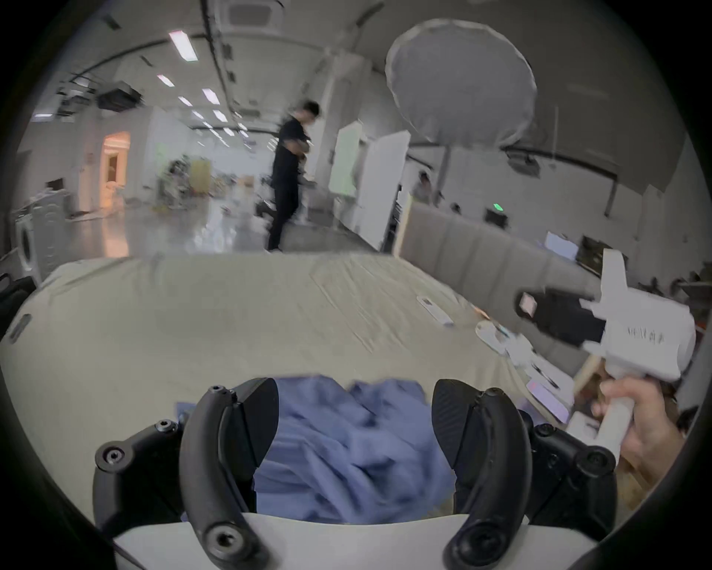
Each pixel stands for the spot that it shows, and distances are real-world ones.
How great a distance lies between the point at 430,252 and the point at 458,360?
650 millimetres

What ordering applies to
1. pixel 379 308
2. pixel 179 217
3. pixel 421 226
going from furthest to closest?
pixel 179 217, pixel 421 226, pixel 379 308

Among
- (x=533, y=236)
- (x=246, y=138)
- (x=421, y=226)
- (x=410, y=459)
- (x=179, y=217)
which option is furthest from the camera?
(x=246, y=138)

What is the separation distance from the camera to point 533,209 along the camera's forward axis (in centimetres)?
396.8

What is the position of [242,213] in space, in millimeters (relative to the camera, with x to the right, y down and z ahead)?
(-2530, -1624, 4106)

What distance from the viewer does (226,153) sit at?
15.637 feet

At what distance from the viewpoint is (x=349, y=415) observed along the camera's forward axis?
31.8 centimetres

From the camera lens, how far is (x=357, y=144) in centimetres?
331.5

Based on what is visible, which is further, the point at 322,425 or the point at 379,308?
the point at 379,308

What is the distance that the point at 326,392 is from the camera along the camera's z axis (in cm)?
35.1

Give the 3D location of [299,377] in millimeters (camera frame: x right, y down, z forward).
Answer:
(-106, 171, 363)

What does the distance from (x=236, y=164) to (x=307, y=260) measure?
6470 mm

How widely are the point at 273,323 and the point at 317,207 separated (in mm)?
5198

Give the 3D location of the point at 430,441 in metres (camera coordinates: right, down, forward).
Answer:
(0.129, 0.269, 0.287)

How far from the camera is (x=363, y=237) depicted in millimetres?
3451

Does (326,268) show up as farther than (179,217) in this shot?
No

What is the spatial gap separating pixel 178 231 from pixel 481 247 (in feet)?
12.40

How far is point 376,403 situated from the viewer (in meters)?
0.35

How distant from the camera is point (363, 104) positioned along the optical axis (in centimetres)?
492.0

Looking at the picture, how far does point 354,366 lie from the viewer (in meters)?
0.43

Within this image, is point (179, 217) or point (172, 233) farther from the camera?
point (179, 217)

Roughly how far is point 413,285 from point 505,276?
1.323ft

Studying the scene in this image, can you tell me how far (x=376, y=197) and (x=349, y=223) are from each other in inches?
40.25
